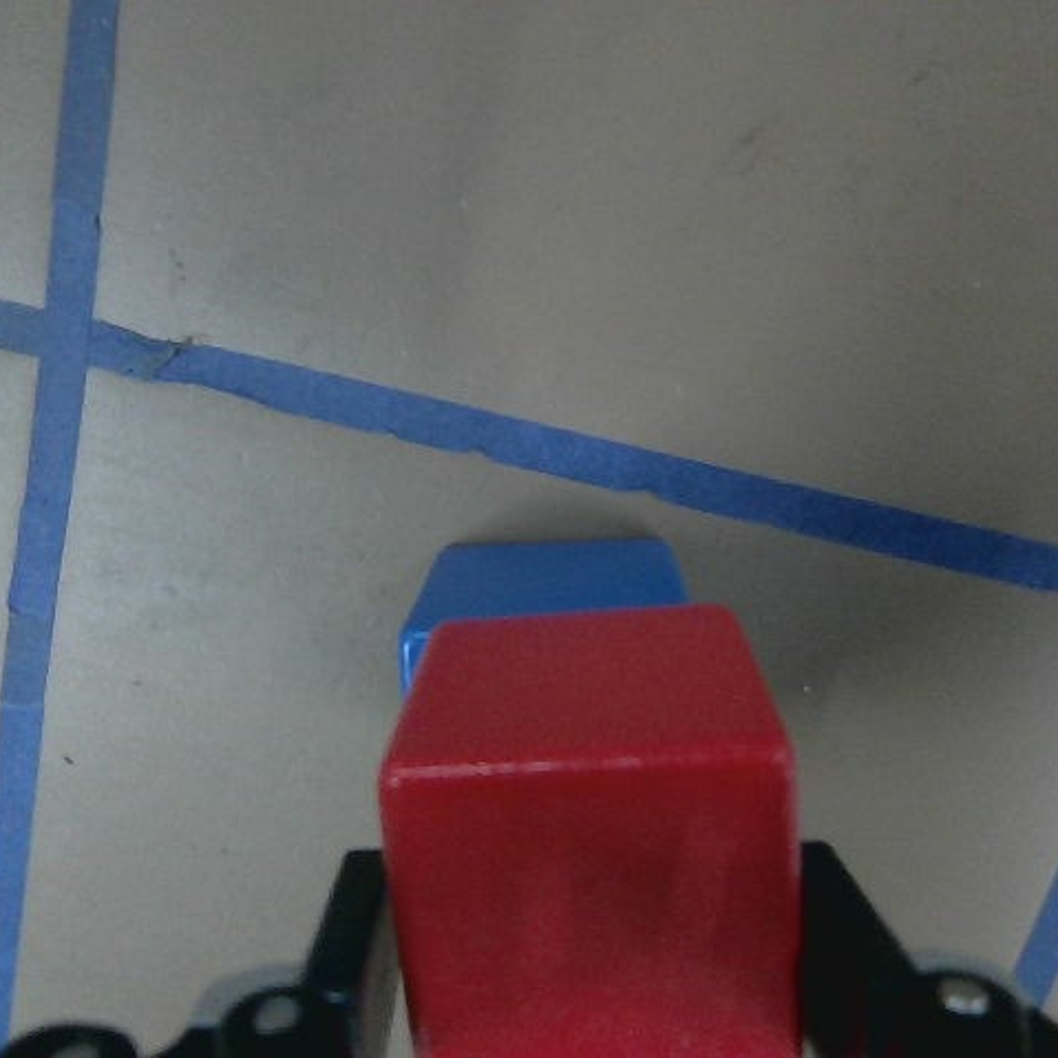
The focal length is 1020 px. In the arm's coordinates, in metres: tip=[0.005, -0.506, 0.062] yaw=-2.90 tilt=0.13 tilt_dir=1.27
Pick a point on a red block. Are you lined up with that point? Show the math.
Red block: pixel (588, 824)
Where the gripper would land: (584, 732)
Gap right in the picture ≈ 0.001 m
Gap up in the picture ≈ 0.033 m (measured in the arm's xy plane; from this camera angle, the point appears below the landing spot)
Picture right, in the arm's axes = (cos(yaw), sin(yaw)) = (cos(-2.90), sin(-2.90)) = (-0.971, -0.239)
Picture up, in the arm's axes = (-sin(yaw), cos(yaw)) = (0.239, -0.971)
Move = gap right × picture right + gap up × picture up = 0.001 × (-0.971, -0.239) + 0.033 × (0.239, -0.971) = (0.007, -0.032) m
Goal = tip + move = (0.005, -0.506) + (0.007, -0.032) = (0.012, -0.538) m
Length of the move = √(0.007² + (-0.032)²) = 0.033 m
Lined up (within 0.02 m)? 0.033 ≥ 0.02, so no
